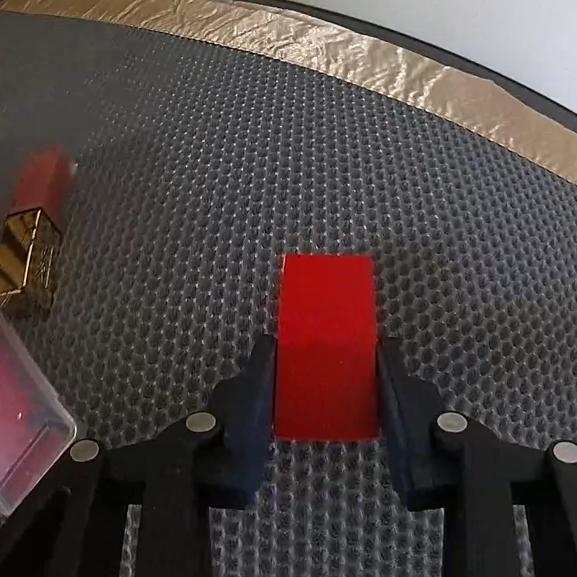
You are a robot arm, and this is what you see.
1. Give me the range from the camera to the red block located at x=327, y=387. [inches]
4.2 in
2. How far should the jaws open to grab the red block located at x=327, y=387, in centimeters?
2.8 cm
